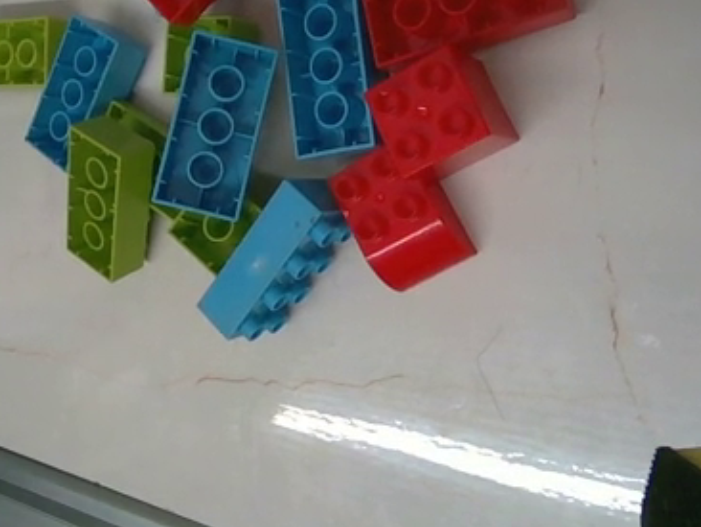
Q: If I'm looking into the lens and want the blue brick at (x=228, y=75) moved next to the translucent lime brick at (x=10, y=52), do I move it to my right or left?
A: Right
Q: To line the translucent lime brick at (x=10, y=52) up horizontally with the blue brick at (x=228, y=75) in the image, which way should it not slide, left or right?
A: Left
